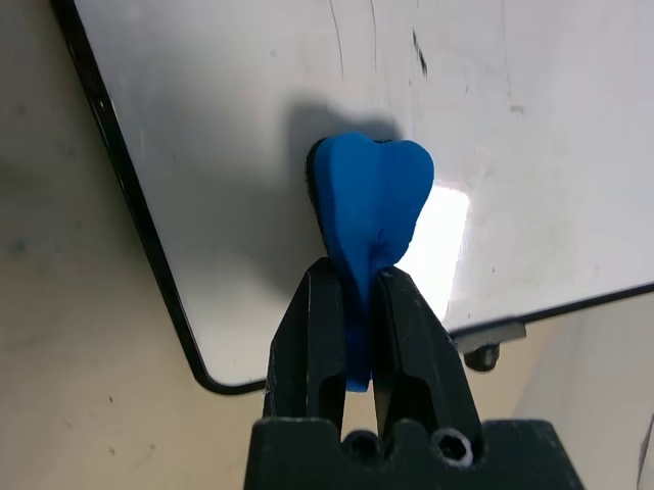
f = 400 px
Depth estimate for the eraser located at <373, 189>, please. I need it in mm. 112
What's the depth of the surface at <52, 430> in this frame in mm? 103
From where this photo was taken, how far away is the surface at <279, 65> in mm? 112
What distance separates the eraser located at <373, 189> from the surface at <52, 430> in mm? 106
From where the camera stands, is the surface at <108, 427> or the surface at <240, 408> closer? surface at <108, 427>
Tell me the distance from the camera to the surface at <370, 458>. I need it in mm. 65
